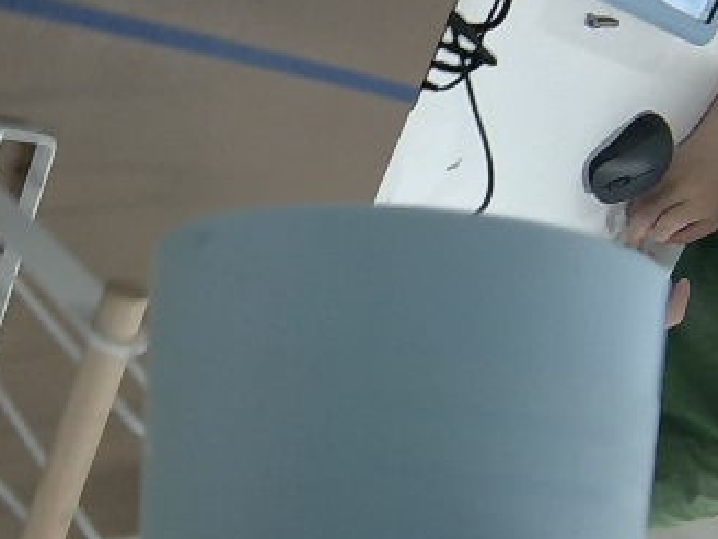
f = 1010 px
Using depth, how far is pixel 349,274 from pixel 268,79 in centimeters? Answer: 42.7
Using depth, how far is pixel 646,215 from pixel 473,515 in centimeters? Answer: 99.5
Using depth, how far is pixel 195,115 from pixel 511,185 in centimeters? Answer: 46.7
Which lies at the greater depth: pixel 646,215 or pixel 473,515? Answer: pixel 646,215
Distance of pixel 195,115 from the lens in centimeters? Answer: 49.6
Report the depth value at pixel 583,445. Measure in centimeters. Answer: 11.0
